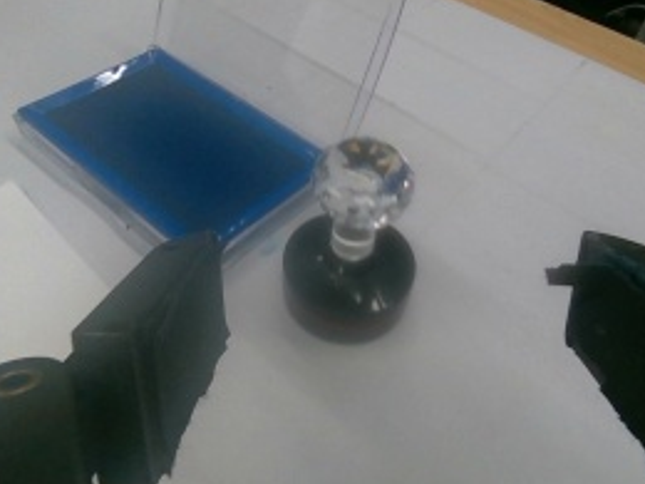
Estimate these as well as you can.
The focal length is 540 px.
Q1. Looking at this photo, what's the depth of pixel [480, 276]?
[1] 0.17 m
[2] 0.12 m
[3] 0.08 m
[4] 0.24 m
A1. 4

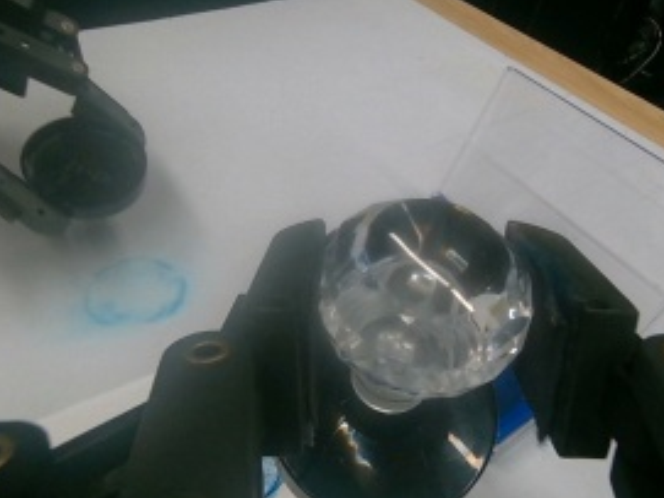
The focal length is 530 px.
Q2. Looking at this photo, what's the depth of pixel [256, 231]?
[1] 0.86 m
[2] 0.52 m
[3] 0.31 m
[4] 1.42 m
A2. 3

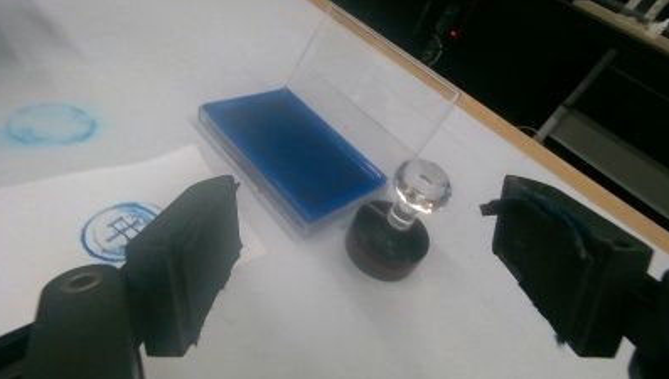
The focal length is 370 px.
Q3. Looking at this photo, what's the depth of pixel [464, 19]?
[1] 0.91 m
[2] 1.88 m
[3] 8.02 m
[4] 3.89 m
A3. 2

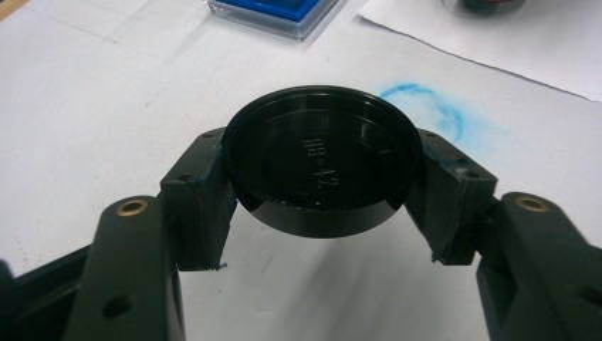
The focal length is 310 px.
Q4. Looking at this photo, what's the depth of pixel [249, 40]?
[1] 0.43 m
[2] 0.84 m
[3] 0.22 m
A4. 3

